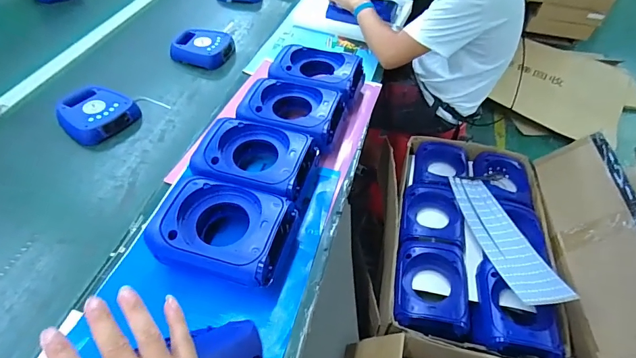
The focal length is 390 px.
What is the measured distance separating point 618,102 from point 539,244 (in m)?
1.464

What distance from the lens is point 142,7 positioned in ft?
4.298

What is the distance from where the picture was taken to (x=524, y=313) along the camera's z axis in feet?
3.153

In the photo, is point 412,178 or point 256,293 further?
point 412,178

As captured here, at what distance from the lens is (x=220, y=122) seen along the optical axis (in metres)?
0.807

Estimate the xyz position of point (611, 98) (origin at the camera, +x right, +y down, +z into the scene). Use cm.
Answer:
(152.6, -42.0, 201.8)

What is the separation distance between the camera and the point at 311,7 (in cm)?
130.5

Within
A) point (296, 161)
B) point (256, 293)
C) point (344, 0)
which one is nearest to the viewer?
point (256, 293)

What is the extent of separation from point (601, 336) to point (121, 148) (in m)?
1.194

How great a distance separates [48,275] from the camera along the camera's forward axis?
27.40 inches

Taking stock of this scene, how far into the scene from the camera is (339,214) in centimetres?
79.5

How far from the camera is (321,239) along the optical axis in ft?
2.500

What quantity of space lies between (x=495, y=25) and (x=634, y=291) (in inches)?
28.98

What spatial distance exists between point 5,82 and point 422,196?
4.418ft

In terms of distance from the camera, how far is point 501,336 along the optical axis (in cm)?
85.5

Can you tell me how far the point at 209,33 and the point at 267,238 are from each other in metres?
0.775

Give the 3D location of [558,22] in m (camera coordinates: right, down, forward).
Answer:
(1.387, -0.901, 2.237)

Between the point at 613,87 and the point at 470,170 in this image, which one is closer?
the point at 470,170

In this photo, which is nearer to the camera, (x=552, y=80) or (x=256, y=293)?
(x=256, y=293)

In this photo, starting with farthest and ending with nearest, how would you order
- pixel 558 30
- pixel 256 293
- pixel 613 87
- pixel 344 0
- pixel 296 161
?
1. pixel 558 30
2. pixel 613 87
3. pixel 344 0
4. pixel 296 161
5. pixel 256 293

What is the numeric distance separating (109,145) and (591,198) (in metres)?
1.238

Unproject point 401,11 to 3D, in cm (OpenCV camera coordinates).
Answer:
(27.4, -54.9, 127.4)

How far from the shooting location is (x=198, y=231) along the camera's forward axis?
712 mm
